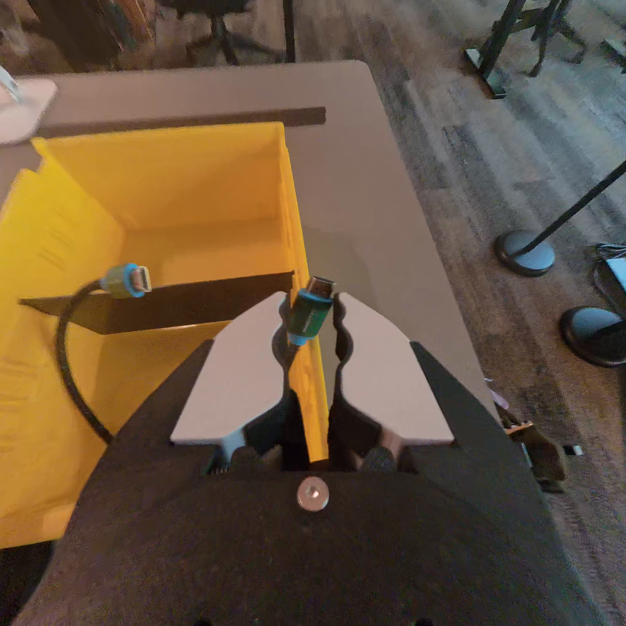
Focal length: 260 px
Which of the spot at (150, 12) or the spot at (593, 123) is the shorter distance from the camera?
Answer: The spot at (593, 123).
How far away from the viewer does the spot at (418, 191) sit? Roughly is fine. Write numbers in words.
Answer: One hundred thirty-five centimetres.
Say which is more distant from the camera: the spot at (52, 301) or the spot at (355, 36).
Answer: The spot at (355, 36).
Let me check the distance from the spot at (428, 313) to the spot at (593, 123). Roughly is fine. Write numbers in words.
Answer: Two hundred thirty-one centimetres.
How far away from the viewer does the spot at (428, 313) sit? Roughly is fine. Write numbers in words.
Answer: Twenty-seven centimetres.
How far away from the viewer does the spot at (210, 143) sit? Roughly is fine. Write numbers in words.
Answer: Twenty-four centimetres.
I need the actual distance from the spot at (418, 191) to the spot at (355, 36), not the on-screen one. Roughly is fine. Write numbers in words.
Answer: One hundred sixty-five centimetres.
